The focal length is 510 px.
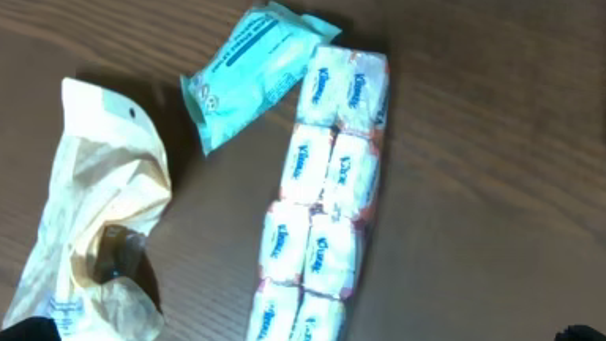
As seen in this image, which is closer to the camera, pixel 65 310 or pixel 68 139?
pixel 65 310

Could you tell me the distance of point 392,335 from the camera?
1.272ft

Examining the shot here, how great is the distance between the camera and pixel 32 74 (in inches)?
17.23

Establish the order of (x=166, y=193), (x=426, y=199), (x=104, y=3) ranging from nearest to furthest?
(x=166, y=193) → (x=426, y=199) → (x=104, y=3)

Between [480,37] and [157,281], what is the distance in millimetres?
322

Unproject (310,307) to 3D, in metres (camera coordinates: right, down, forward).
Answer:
(0.005, 0.088, 0.330)

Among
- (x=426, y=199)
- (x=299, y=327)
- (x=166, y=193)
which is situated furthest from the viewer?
(x=426, y=199)

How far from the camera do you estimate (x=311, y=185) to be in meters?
0.337

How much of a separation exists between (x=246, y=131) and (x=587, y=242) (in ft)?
0.900

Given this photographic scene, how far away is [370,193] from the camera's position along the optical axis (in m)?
0.344

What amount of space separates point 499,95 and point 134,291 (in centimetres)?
31.7

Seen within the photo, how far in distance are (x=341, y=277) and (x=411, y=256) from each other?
81mm

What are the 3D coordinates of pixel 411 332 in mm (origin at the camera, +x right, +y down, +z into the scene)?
(82, 122, 387)

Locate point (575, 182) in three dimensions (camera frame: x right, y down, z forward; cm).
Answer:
(20.7, 0.9, 38.6)

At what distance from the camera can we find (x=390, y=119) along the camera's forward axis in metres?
0.405

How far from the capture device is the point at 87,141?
1.359ft

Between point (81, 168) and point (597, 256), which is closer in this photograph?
point (597, 256)

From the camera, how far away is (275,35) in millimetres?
370

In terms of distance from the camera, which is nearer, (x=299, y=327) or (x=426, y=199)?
(x=299, y=327)

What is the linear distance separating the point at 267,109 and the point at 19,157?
0.703ft

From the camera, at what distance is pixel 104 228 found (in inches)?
14.62

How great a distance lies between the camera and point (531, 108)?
39.5 centimetres

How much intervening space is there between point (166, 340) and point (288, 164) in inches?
7.07
